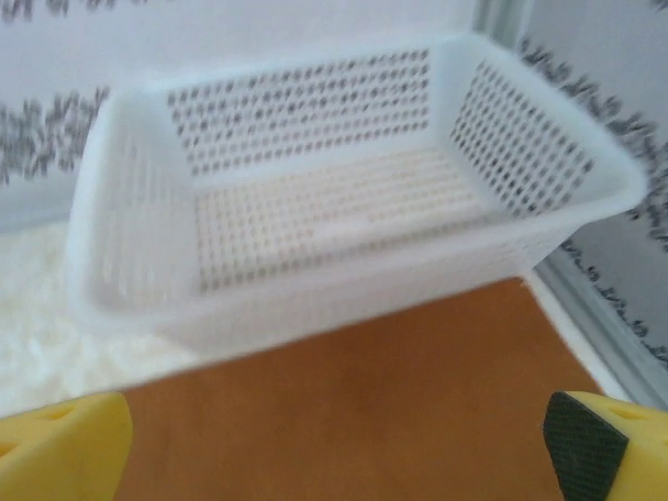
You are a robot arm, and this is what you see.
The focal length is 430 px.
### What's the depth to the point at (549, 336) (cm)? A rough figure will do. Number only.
31

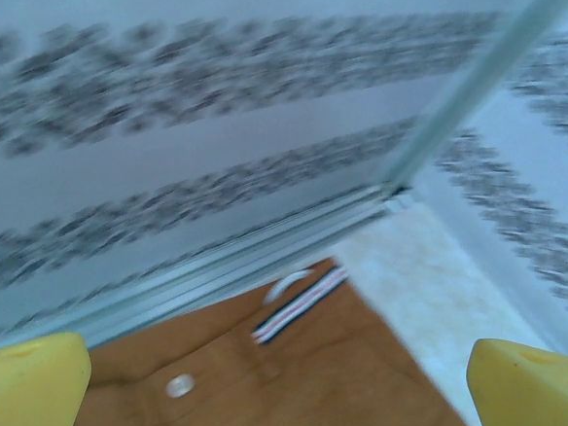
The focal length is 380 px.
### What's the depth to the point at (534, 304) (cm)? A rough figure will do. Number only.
48

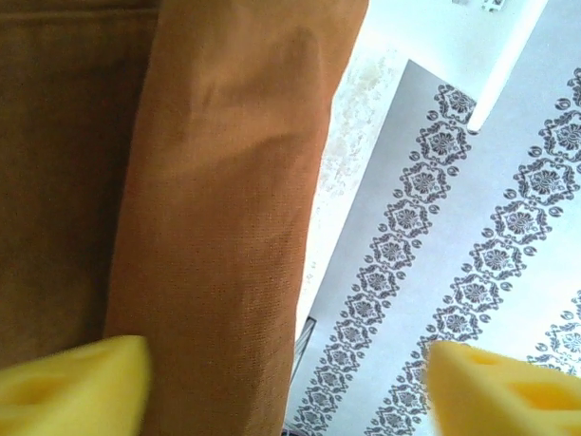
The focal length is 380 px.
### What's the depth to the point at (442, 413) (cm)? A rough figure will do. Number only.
8

